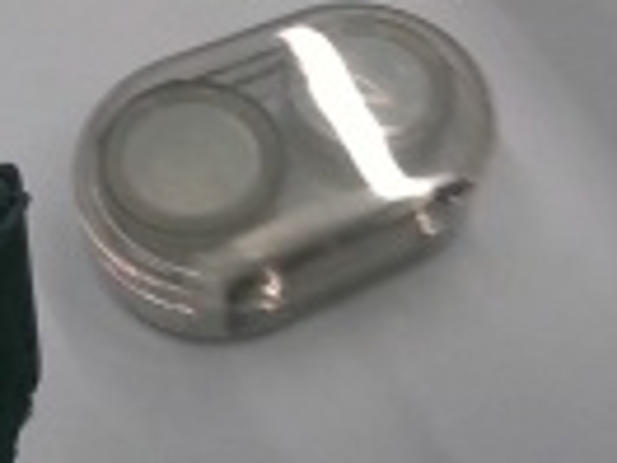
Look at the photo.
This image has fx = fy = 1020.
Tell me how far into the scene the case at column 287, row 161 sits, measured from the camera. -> Approx. 148 mm.
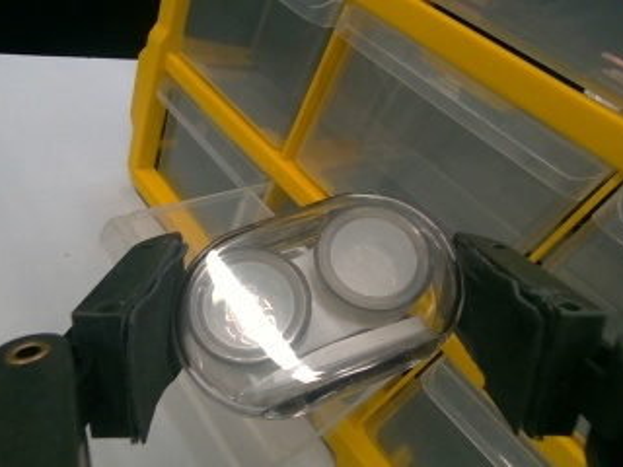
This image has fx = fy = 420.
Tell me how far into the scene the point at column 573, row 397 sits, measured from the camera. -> Approx. 71 mm.
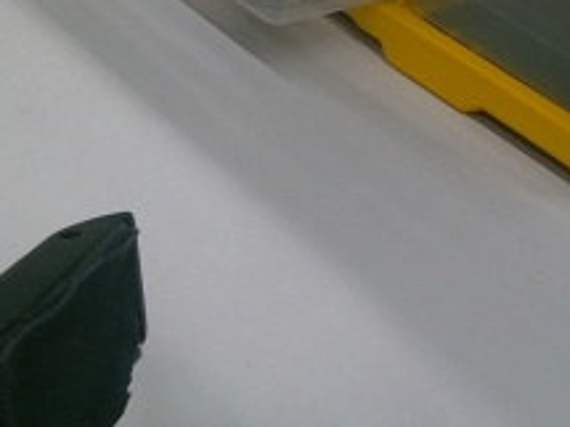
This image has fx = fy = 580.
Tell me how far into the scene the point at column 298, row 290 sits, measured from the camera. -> Approx. 169 mm.
